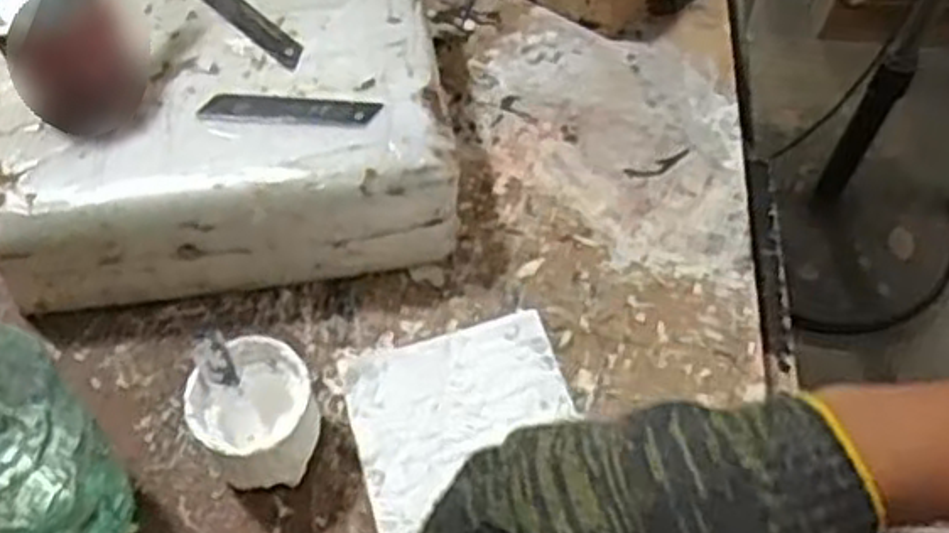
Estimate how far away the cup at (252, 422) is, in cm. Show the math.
Edge pixels: (252, 334), (252, 490)
Actual size ≈ 8.2 cm
Size in pixels = 490 − 334 = 156 px
Focal length ≈ 1080 px
Depth = focal length × actual size / size in pixels = 1080 × 8.2 / 156 = 56.8 cm
